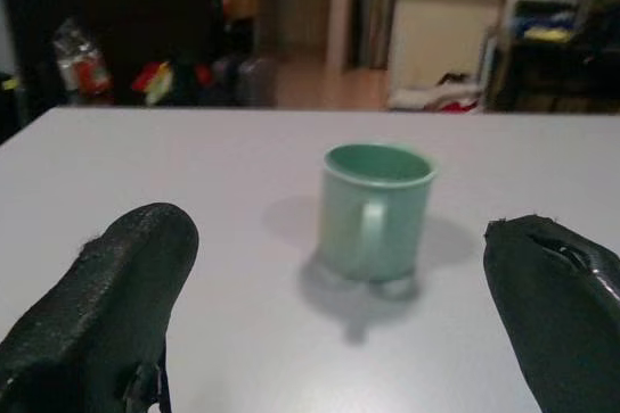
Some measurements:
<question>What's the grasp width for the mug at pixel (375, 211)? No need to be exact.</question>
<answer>My estimate is 7 centimetres.</answer>
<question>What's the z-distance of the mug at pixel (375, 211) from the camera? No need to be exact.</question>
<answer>Estimated at 30 centimetres.</answer>
